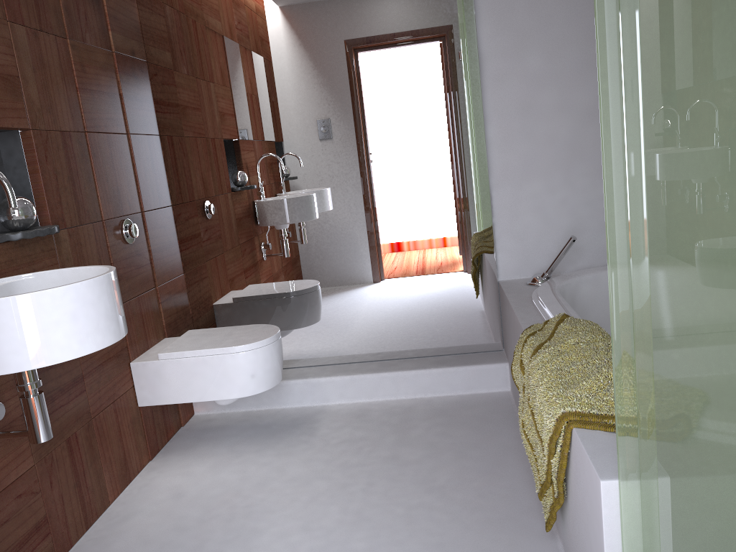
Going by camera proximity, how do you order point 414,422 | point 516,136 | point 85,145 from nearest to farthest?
point 85,145 < point 414,422 < point 516,136

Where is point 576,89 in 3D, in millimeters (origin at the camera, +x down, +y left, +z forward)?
(-784, -874, 2678)

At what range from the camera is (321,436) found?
2.54 metres

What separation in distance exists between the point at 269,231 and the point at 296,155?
37 centimetres

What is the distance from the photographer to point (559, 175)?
108 inches

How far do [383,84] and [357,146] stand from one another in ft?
0.94

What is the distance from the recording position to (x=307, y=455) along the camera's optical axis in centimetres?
239

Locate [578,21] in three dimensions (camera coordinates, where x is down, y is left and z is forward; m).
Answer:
(-1.05, -0.87, 2.62)

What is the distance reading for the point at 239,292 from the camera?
297 cm

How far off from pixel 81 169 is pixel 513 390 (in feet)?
6.13

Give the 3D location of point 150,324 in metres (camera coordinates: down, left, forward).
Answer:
(0.20, 0.89, 2.61)

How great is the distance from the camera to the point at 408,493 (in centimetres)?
204

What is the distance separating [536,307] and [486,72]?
1.06 metres

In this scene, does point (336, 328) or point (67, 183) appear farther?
point (336, 328)

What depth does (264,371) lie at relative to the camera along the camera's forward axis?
2.42m

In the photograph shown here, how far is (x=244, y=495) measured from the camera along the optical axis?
2150mm

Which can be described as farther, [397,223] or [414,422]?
[397,223]

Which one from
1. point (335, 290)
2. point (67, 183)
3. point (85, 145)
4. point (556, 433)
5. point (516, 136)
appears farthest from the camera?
point (335, 290)

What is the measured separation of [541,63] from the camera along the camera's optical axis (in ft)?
8.76

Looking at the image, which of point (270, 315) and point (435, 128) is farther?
point (270, 315)

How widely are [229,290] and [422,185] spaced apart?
1.02m

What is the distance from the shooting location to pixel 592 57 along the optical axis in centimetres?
265

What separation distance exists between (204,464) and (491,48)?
2040 millimetres
